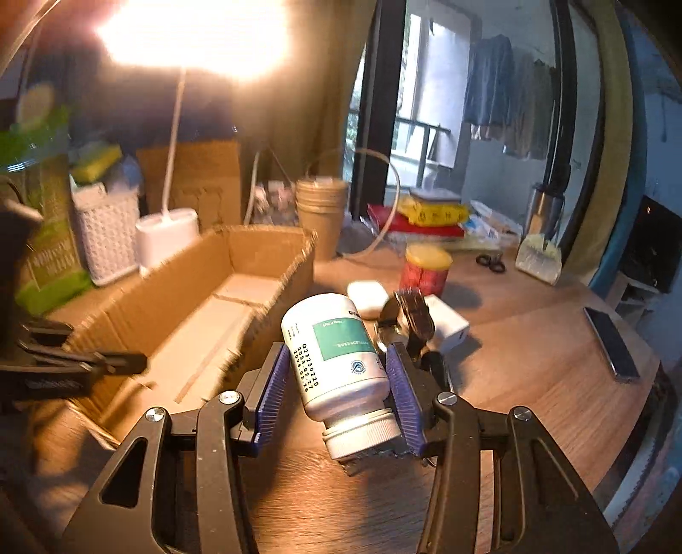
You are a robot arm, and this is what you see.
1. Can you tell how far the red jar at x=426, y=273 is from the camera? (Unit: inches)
10.9 inches
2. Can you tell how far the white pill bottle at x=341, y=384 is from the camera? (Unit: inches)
3.8 inches
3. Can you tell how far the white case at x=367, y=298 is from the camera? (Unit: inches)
11.0 inches
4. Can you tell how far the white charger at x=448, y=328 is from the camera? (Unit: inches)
9.0 inches
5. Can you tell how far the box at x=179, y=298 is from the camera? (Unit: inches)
9.1 inches
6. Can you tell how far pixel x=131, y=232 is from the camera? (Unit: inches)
11.1 inches
